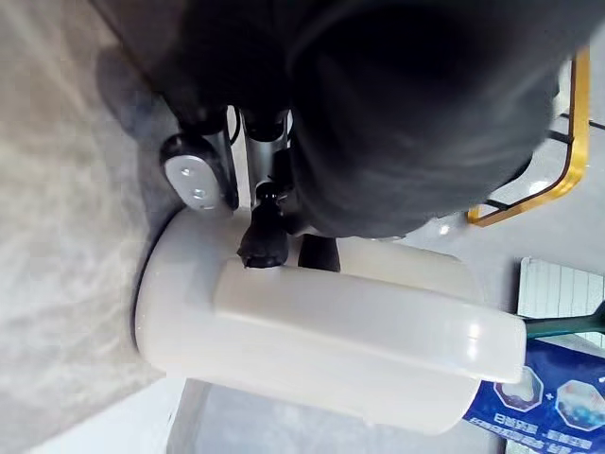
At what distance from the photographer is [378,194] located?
6.2 cm

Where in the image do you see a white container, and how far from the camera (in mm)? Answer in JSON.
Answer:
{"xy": [313, 350], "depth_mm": 100}

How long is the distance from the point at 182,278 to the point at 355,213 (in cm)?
7.7

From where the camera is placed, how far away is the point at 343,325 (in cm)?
9.6

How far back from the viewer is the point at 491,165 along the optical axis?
0.056 meters

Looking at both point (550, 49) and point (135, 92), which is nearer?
point (550, 49)

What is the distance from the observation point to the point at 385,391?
0.103 metres

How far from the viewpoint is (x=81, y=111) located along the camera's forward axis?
0.196 feet

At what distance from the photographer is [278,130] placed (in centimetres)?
10.0

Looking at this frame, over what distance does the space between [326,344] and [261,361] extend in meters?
0.026

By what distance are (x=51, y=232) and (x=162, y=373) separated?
0.112 m

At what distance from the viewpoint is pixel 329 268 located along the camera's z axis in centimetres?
11.6

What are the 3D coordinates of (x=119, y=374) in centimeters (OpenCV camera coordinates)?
(-7.6, 5.3, 11.3)

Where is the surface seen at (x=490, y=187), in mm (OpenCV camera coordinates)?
(40, -11, 64)

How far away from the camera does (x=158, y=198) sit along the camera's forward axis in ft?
0.326

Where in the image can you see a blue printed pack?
[542,398]

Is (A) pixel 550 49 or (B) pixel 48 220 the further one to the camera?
(B) pixel 48 220

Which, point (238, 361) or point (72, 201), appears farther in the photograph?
point (238, 361)
